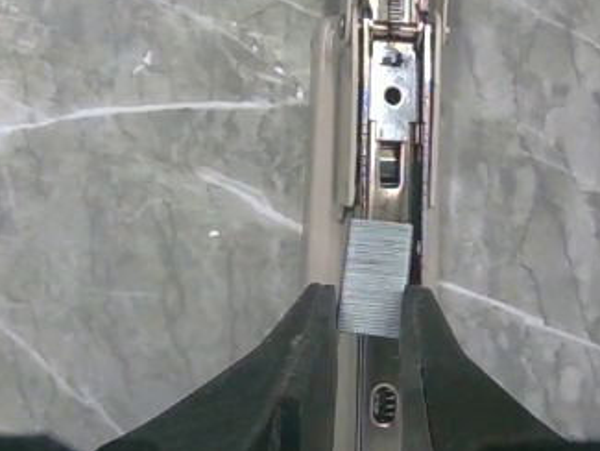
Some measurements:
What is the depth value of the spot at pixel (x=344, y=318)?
15.1 centimeters

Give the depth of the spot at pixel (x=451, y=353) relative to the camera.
10.6 centimeters

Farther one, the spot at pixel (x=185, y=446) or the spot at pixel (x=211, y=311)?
The spot at pixel (x=211, y=311)

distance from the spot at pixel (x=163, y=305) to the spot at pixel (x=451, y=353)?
11.6 centimeters

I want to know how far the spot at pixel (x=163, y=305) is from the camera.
20.8 centimeters

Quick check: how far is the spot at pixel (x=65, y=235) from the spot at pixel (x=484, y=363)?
11.3 centimeters

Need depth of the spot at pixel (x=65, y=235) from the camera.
20.6 centimeters

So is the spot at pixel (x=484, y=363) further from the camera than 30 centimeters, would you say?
No

